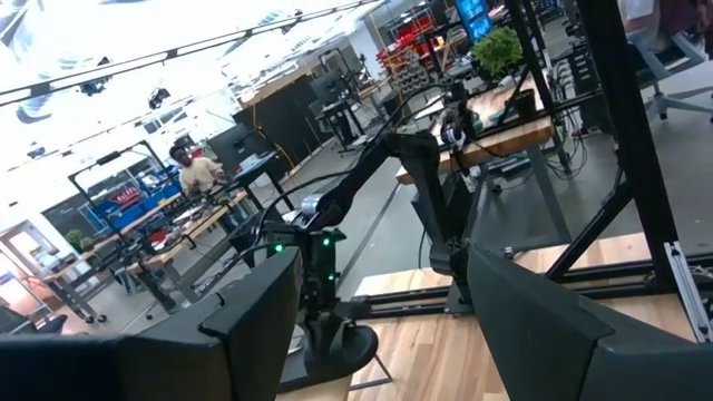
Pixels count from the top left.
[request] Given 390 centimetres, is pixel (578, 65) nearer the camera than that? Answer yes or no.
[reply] Yes
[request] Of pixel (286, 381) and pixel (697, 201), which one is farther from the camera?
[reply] Pixel (697, 201)
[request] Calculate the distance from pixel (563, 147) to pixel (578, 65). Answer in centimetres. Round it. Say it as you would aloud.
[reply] Fifty-seven centimetres
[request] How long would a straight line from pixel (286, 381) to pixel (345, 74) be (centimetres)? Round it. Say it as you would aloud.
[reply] Five hundred forty-seven centimetres
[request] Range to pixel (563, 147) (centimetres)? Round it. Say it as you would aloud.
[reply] Two hundred fifty-two centimetres
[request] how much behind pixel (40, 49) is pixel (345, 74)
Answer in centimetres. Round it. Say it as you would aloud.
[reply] Two hundred ninety-seven centimetres
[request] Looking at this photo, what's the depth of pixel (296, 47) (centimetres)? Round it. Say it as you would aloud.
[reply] Five hundred twenty-six centimetres
